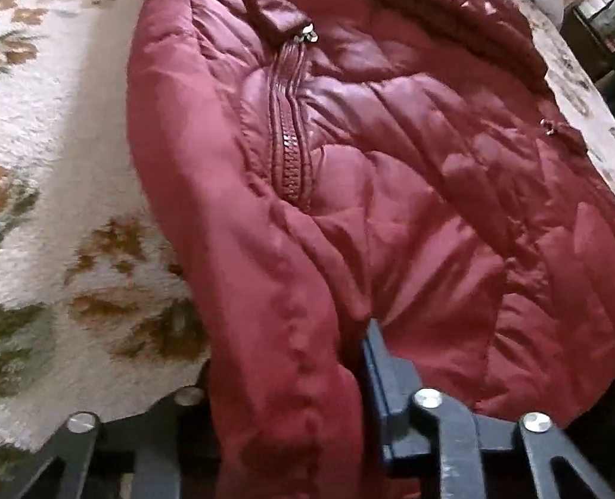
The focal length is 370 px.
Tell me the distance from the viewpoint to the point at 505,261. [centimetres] 18.6
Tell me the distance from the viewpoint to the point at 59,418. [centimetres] 9.4
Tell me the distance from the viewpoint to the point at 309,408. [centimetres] 7.6
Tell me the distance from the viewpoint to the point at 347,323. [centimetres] 10.3
